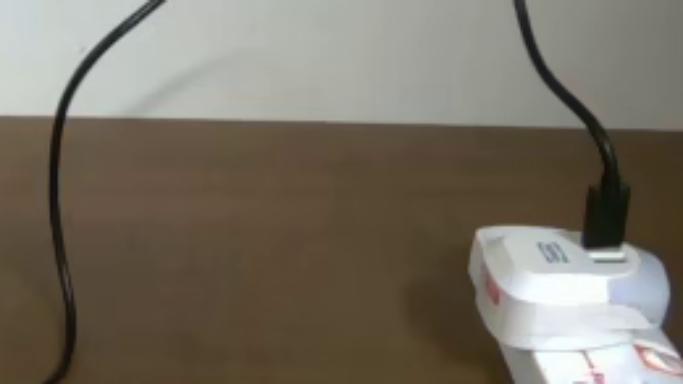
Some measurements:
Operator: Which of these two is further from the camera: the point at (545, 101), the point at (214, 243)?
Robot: the point at (545, 101)
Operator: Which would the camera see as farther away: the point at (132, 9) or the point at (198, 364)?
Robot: the point at (132, 9)
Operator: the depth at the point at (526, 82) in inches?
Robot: approximately 25in
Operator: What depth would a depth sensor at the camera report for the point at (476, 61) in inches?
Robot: approximately 25in
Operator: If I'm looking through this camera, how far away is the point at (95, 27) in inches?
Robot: approximately 23in
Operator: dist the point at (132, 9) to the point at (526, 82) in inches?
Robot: approximately 11in
